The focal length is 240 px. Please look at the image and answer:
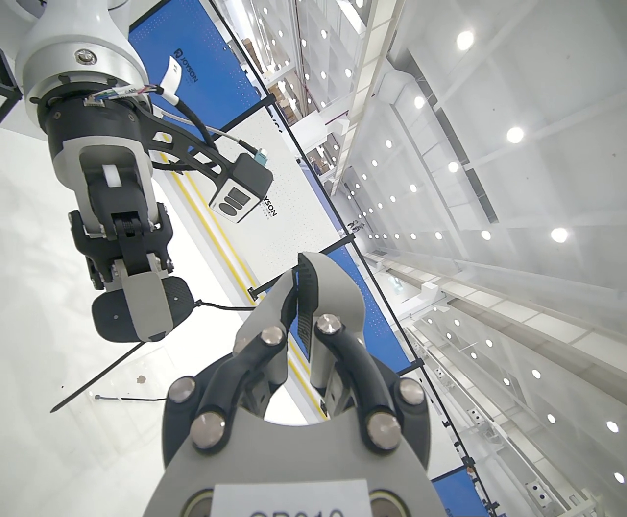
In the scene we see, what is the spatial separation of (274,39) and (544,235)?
4.741m

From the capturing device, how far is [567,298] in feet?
8.088

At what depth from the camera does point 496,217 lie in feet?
9.423

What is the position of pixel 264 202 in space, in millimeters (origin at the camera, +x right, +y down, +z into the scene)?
(-246, -240, 1370)

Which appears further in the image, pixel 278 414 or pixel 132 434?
pixel 278 414

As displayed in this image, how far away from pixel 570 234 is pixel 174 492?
3.338m

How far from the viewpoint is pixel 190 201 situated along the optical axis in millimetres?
1389

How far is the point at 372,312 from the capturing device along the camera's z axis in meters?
1.541

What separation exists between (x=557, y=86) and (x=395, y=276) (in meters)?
3.821

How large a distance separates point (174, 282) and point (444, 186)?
380.9cm

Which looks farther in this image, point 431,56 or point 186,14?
point 431,56

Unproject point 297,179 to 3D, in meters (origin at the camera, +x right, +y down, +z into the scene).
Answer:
(-0.058, -0.371, 1.374)

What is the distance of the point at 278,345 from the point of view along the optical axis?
7.7 cm

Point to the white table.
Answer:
(29, 352)

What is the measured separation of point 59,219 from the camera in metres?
0.326

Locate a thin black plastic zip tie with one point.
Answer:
(97,378)

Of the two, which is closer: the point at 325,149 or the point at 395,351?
the point at 395,351

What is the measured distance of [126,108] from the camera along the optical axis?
0.151 metres

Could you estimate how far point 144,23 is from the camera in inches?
49.18
